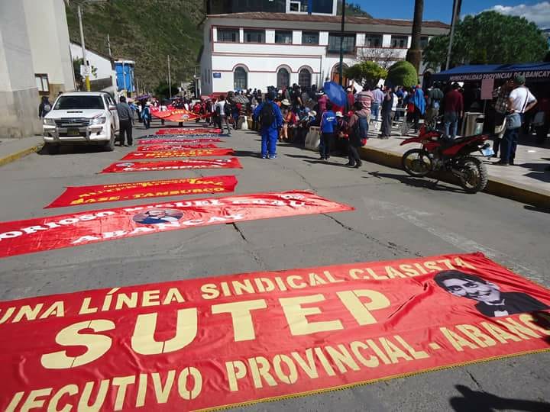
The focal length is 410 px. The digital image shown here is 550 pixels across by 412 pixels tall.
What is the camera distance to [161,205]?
21.9ft

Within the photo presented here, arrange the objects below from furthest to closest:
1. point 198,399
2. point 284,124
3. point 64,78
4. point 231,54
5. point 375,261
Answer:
point 231,54
point 64,78
point 284,124
point 375,261
point 198,399

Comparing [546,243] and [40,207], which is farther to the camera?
[40,207]

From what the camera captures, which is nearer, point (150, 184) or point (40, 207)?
point (40, 207)

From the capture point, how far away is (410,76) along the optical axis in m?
20.6

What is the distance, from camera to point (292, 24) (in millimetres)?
51281

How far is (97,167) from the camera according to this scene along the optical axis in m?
10.7

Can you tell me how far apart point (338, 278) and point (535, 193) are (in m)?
4.90

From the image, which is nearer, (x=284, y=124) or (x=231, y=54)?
(x=284, y=124)

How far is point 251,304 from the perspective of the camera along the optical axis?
351 cm

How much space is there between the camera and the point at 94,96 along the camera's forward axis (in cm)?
1420

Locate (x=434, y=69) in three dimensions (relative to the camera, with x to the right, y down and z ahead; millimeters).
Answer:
(17573, -15044, 44875)

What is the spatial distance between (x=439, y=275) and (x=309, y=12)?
6874 cm

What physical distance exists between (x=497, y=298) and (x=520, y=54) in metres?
47.3

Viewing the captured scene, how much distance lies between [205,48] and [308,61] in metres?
15.1

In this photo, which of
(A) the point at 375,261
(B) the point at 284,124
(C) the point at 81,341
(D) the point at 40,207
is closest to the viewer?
(C) the point at 81,341

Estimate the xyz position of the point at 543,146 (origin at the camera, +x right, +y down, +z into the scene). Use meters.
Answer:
(8.24, -1.82, 12.48)

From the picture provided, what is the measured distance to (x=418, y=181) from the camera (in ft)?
28.7

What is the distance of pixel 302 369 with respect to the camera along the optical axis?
2742 mm

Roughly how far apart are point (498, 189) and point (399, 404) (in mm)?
6361

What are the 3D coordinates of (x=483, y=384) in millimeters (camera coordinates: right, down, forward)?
(1348, 1156, 2625)

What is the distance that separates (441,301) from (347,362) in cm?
128

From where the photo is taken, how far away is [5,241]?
5148mm
